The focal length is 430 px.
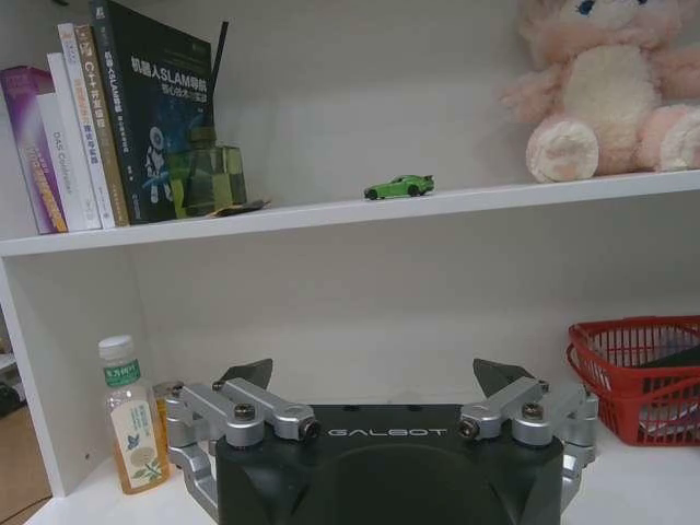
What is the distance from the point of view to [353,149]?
67.1 cm

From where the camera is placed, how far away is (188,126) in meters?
0.625

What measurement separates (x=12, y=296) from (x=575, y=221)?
0.774m

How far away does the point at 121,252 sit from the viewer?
725 mm

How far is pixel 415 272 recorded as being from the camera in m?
0.699

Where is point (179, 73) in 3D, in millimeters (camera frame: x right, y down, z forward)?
(-244, -274, 603)

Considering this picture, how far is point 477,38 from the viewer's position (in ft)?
2.029

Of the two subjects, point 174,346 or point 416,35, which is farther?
point 174,346

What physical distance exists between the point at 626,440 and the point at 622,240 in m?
0.290

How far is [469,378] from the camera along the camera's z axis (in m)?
0.723

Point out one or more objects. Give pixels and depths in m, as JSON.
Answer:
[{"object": "tiny green toy car", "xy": [398, 188], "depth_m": 0.489}, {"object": "bottle", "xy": [131, 428], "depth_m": 0.545}]

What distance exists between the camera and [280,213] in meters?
0.458

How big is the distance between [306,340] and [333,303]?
0.271 ft

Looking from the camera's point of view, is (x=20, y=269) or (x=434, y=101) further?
(x=434, y=101)

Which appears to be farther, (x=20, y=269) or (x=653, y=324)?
(x=653, y=324)

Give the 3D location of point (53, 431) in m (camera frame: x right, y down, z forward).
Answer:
(-0.391, 0.214, 0.557)

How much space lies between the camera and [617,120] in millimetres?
487

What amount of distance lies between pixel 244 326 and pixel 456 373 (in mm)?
373
